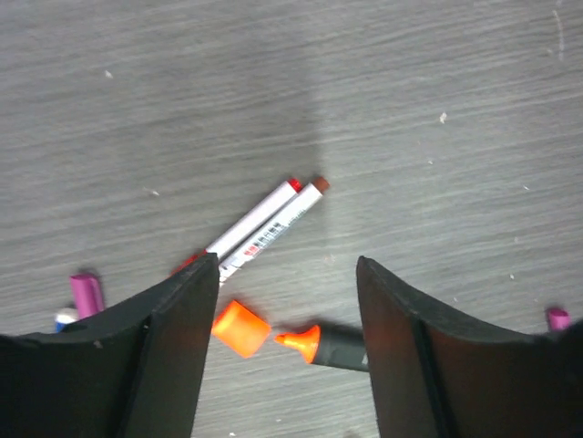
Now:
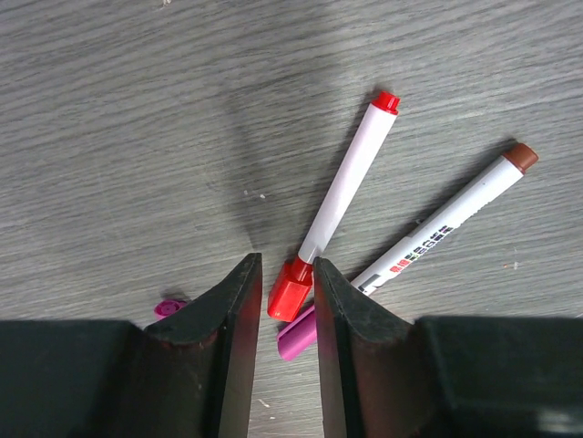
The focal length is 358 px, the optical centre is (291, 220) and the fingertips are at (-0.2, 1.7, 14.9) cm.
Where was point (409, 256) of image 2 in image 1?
[256, 244]
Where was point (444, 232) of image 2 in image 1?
[276, 227]
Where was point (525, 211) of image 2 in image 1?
[328, 214]
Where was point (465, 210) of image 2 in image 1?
[288, 213]
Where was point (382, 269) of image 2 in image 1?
[238, 253]
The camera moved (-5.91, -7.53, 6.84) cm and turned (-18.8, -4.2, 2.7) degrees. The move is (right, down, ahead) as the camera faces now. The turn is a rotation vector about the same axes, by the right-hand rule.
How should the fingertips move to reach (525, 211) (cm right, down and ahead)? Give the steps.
Same point in image 1: (328, 214)
Lens distortion: small
Without the rotation = (328, 214) rotated by (18.8, 4.2, -2.7) degrees = (355, 88)
Parallax in x = 355 - 525 = -170 px
Pixels from centre = 355 - 291 = 64 px
Depth = (focal length * move right - pixels from centre * move ahead) / parallax = (358 * (-5.91) - 64 * 6.84) / (-170) = (-2115.78 - 437.76) / (-170) = -2553.54 / (-170) = 15.0 cm
Right of the camera = (x - centre x) * depth / focal length = (525 - 291) * 15.0 / 358 = 9.8 cm
Down from the camera = (y - centre y) * depth / focal length = (211 - 220) * 15.0 / 358 = -0.4 cm
From the fingertips = (right, down, depth) - fingertips = (9.8, -0.4, 15.0) - (-0.2, 1.7, 14.9) = (10.0, -2.1, 0.1) cm
Between the fingers? no
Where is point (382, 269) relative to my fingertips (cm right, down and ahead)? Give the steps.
Same point in image 1: (238, 253)
Lens distortion: small
Without the rotation = (238, 253) rotated by (18.8, 4.2, -2.7) degrees = (263, 136)
Parallax in y = 136 - 269 = -133 px
Pixels from centre = 136 - 220 = -84 px
Depth = (focal length * move down - pixels from centre * move ahead) / parallax = (358 * (-7.53) - (-84) * 6.84) / (-133) = (-2695.74 - (-574.56)) / (-133) = -2121.18 / (-133) = 15.9 cm
Right of the camera = (x - centre x) * depth / focal length = (382 - 291) * 15.9 / 358 = 4.0 cm
Down from the camera = (y - centre y) * depth / focal length = (269 - 220) * 15.9 / 358 = 2.2 cm
From the fingertips = (right, down, depth) - fingertips = (4.0, 2.2, 15.9) - (-0.2, 1.7, 14.9) = (4.2, 0.5, 1.0) cm
Between the fingers? maybe
